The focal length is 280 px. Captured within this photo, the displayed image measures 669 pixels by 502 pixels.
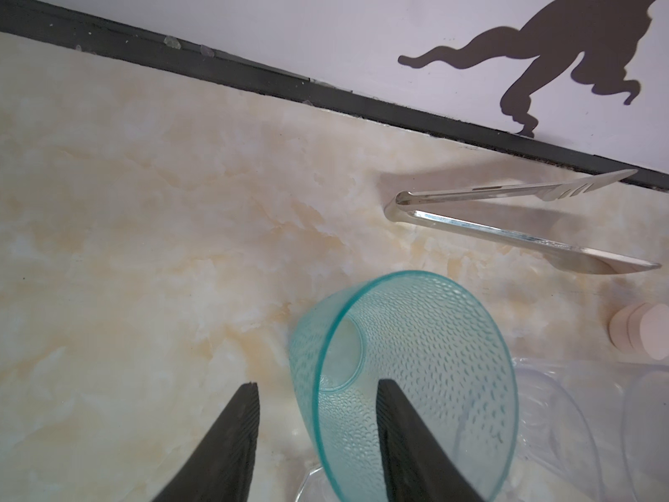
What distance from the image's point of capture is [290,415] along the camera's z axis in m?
0.190

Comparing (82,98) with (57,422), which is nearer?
(57,422)

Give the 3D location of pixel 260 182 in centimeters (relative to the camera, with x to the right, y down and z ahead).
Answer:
(-5.7, -5.0, 21.0)

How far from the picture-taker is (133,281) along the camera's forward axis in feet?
0.566

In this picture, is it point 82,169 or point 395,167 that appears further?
point 395,167

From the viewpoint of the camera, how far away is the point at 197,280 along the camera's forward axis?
0.607ft

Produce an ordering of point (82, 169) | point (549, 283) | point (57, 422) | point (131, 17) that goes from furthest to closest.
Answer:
point (549, 283) > point (131, 17) > point (82, 169) > point (57, 422)

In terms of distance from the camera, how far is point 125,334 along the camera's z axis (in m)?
0.167

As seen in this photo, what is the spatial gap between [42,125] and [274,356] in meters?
0.211

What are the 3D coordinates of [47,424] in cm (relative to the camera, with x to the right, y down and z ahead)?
(-16.0, 9.0, 14.9)

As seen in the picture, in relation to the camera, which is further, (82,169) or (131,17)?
(131,17)

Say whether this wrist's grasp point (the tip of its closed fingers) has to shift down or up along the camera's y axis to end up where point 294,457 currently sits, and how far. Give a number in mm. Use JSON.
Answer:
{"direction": "down", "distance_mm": 79}

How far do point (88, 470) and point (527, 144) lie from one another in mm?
463

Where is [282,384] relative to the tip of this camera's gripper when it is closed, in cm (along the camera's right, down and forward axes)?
(-2.9, 3.7, 9.6)

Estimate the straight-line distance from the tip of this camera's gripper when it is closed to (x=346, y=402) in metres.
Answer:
0.121

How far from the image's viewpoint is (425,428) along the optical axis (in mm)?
75

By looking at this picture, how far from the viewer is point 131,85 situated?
191 mm

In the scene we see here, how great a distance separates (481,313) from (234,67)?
0.253m

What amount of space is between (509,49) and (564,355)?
258 mm

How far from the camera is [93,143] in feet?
0.581

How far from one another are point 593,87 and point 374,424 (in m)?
0.354

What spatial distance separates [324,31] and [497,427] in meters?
0.263

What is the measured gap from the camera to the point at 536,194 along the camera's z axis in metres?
0.291

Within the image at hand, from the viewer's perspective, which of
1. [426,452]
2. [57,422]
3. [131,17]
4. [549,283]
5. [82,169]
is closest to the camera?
[426,452]

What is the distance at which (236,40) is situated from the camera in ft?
0.739

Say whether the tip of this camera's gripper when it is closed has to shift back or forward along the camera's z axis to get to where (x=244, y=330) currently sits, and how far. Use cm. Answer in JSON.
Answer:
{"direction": "forward", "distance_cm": 9.4}

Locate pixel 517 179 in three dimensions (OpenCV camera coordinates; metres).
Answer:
(0.185, -0.069, 0.296)
